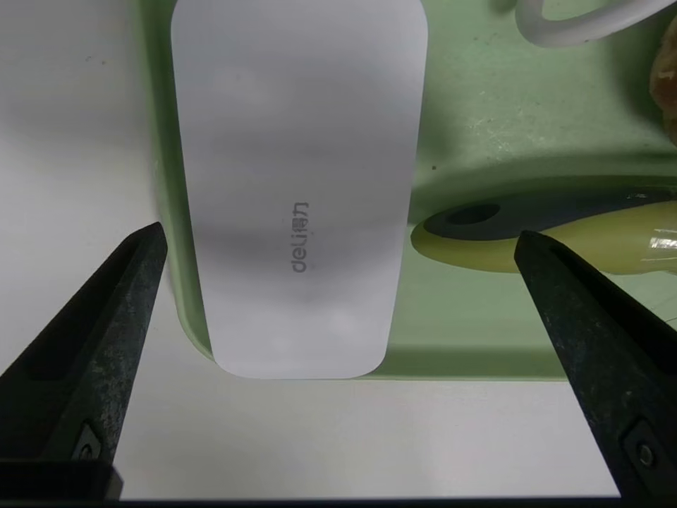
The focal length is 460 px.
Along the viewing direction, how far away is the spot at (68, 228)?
16 cm.
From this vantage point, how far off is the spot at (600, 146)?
15 cm.
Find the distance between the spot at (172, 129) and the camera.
14 cm.
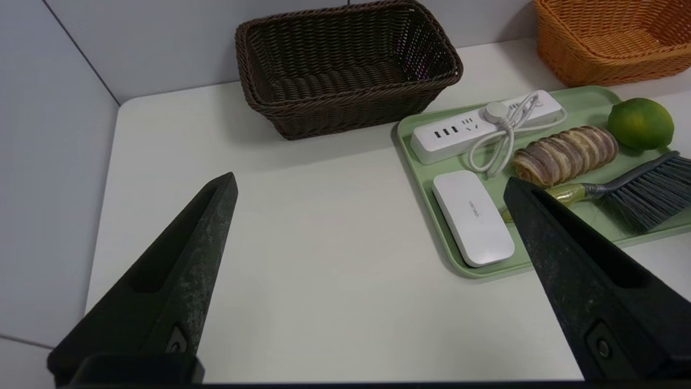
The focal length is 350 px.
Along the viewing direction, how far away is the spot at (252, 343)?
37 cm.
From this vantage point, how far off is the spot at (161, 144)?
53 cm.
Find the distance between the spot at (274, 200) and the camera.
47 cm.
